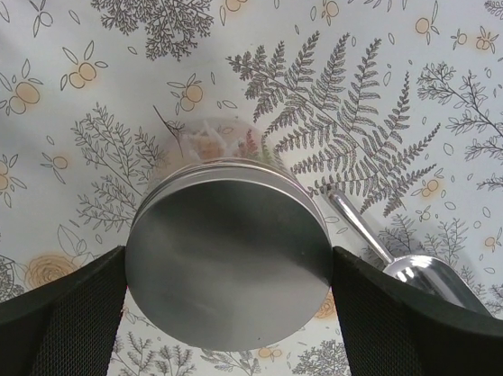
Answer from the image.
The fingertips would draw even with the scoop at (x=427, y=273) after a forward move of 42 mm.
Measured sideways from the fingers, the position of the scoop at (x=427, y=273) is 137 mm to the right.
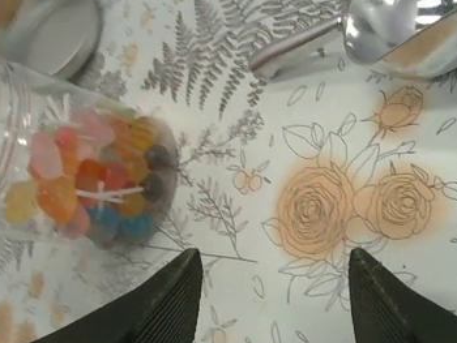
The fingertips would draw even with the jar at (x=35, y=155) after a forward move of 80 mm.
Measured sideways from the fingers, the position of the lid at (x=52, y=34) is 190 mm to the left.
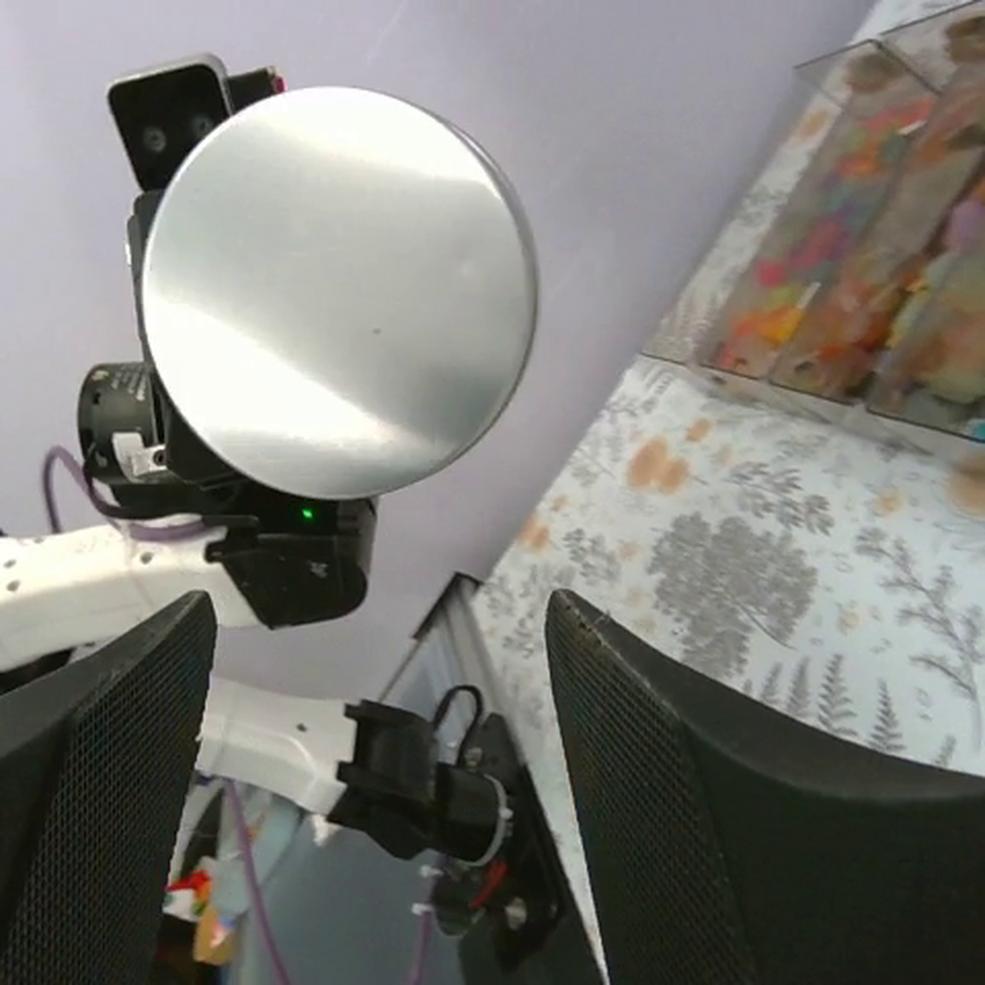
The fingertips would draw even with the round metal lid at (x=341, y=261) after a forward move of 61 mm.
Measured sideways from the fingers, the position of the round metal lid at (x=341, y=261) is 8 mm to the left.
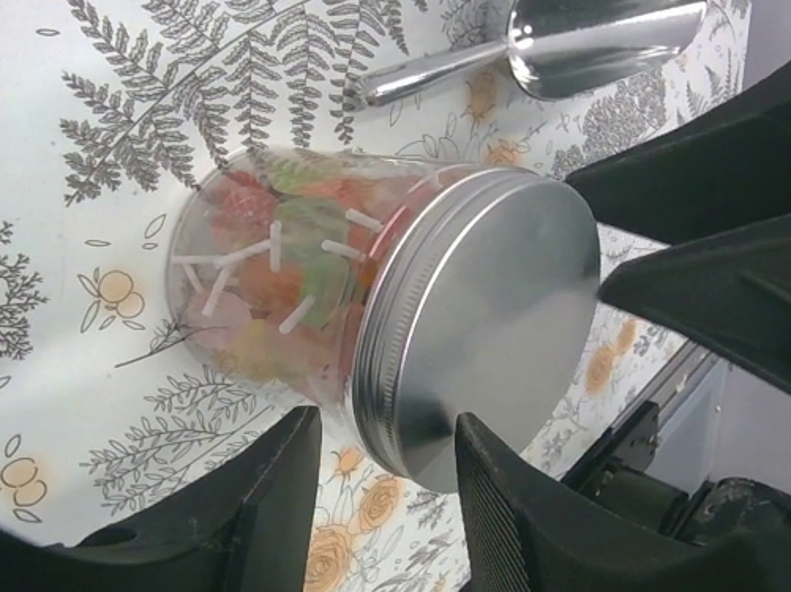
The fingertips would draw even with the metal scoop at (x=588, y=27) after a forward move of 191 mm.
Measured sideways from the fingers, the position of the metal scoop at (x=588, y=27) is 85 mm to the right.
